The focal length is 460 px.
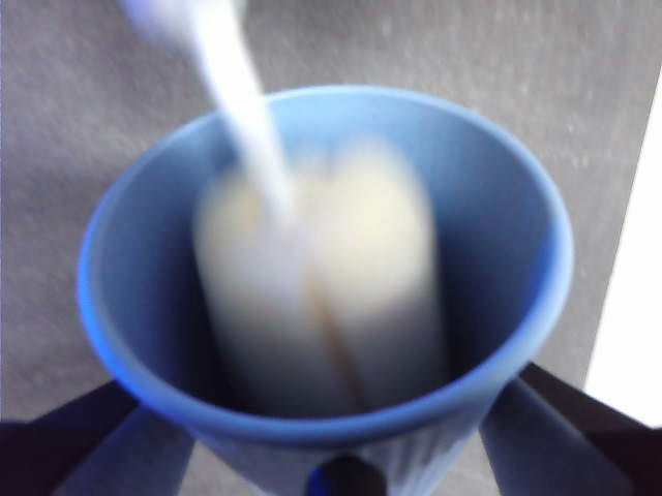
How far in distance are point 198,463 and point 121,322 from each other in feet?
0.62

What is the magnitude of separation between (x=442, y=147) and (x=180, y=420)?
7.2 cm

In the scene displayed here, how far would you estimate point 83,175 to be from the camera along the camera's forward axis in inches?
6.41

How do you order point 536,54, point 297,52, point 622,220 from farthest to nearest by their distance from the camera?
point 622,220 → point 536,54 → point 297,52

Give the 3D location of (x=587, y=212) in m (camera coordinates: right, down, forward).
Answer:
(0.284, -0.039, 0.538)

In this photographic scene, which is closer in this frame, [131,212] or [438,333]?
[131,212]

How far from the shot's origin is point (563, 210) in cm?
7.2

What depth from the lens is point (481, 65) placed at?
31.9 cm

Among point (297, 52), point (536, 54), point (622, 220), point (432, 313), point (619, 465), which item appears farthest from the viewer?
point (622, 220)

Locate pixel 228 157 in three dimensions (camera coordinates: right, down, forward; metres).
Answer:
(-0.025, -0.020, 0.105)

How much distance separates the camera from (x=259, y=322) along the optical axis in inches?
4.00

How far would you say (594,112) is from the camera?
480 mm

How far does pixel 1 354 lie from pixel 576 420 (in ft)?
0.57

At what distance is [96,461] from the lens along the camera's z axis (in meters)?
0.07

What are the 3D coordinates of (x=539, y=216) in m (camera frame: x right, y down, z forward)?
(0.032, -0.005, 0.075)

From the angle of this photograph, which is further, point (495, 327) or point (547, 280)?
point (495, 327)

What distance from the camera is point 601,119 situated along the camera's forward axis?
1.638 ft

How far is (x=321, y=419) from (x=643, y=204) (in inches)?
26.46

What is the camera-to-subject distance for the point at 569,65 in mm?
414

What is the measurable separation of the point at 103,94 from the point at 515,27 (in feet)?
0.96

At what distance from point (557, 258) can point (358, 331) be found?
46mm

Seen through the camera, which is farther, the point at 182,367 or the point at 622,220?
the point at 622,220

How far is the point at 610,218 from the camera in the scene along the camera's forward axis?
0.61 metres
